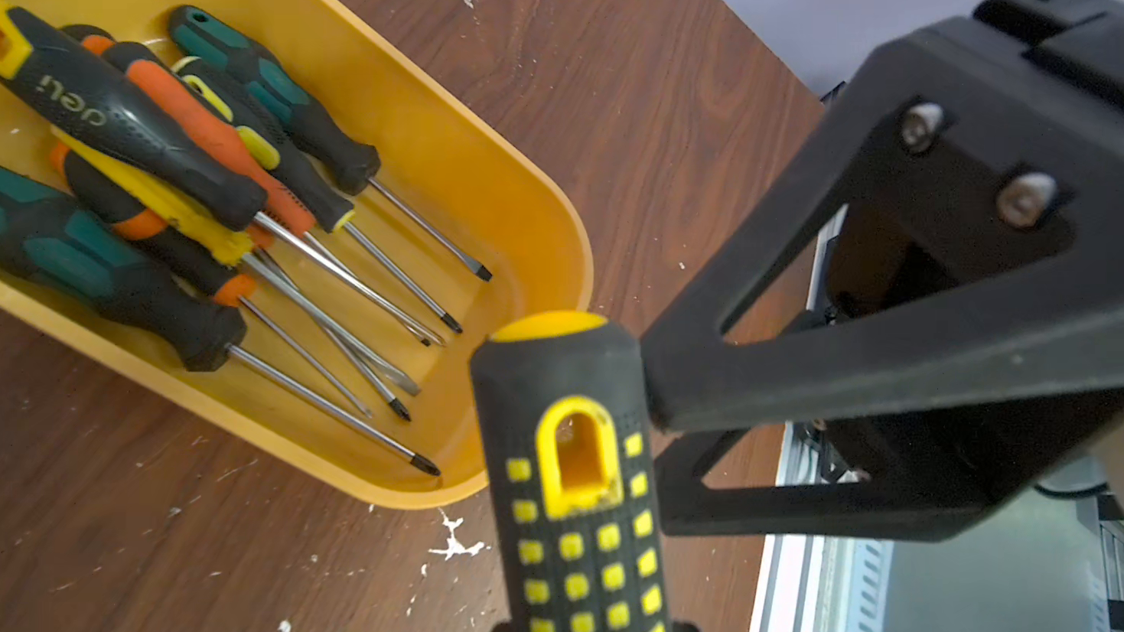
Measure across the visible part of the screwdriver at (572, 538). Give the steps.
Actual size ≈ 2.1 cm
Opposite edges: (500, 544), (659, 531)
Size in the image = √((659 - 500)² + (544 - 531)²) = 160 px
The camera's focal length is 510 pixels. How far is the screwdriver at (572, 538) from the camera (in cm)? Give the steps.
Depth = focal length · actual size / size in the image = 510 · 2.1 / 160 = 6.7 cm
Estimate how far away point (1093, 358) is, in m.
0.072
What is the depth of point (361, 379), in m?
0.252
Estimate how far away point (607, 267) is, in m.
0.349
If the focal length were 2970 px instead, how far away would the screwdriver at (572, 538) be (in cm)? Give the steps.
Depth = focal length · actual size / size in the image = 2970 · 2.1 / 160 = 39.0 cm
